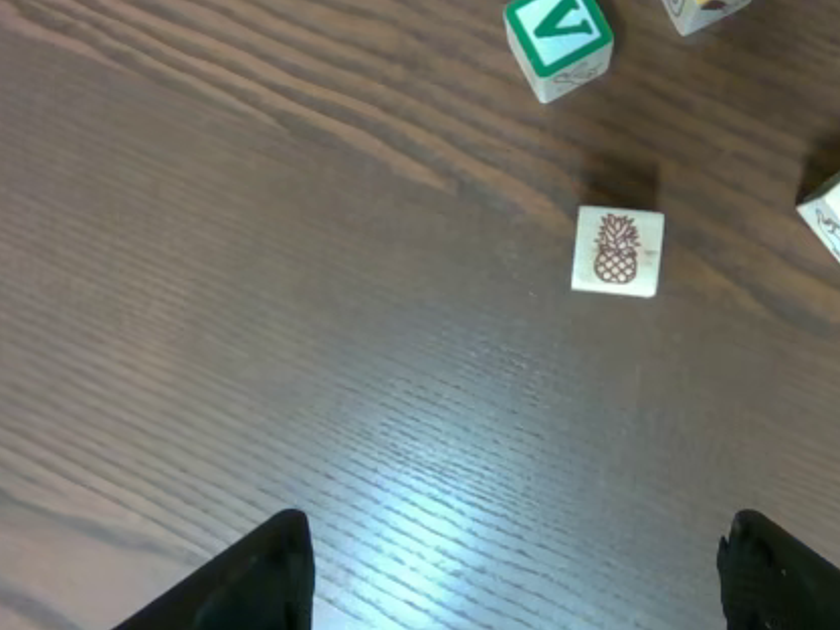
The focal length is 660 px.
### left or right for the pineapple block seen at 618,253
right

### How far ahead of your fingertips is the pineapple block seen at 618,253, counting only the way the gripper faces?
5.8 in

